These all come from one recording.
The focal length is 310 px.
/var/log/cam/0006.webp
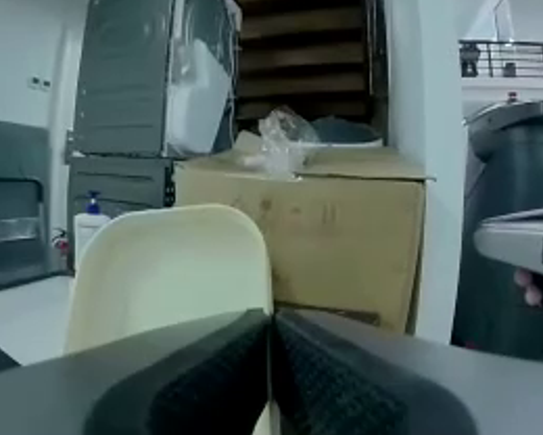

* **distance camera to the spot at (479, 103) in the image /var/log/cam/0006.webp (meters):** 4.62
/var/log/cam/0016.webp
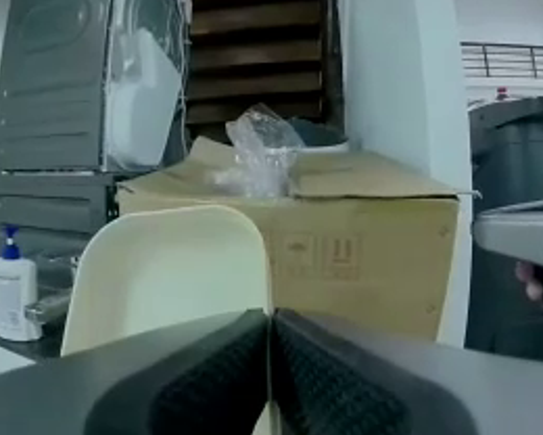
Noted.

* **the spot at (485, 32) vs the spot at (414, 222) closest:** spot at (414, 222)
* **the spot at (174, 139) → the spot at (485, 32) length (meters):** 6.14
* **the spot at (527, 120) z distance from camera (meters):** 0.64
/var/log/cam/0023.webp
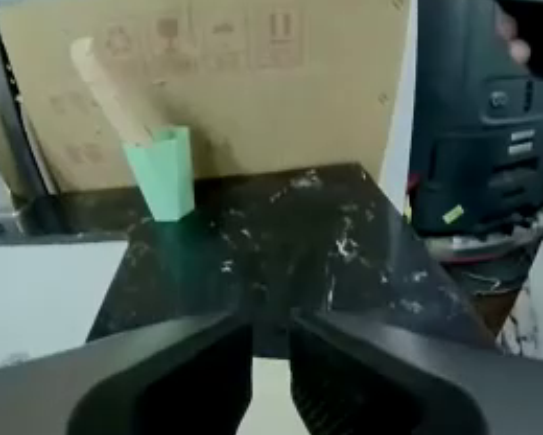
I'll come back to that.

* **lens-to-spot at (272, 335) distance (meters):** 0.23
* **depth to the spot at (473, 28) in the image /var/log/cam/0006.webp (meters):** 4.93
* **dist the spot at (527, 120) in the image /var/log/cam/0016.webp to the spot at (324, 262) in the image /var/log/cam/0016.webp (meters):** 0.67
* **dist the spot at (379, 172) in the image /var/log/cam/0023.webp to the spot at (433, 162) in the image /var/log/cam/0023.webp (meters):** 0.47
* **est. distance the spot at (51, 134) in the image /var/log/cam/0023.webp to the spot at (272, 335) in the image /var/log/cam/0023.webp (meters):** 0.38
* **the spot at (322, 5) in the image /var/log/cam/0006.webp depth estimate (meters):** 1.66
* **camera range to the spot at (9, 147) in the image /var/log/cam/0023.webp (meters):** 0.36
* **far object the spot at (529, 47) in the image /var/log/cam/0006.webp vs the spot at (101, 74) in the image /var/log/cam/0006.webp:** spot at (529, 47) in the image /var/log/cam/0006.webp
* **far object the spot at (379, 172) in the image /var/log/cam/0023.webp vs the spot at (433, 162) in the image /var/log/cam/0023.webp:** spot at (433, 162) in the image /var/log/cam/0023.webp
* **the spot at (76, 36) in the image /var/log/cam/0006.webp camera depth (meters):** 2.27
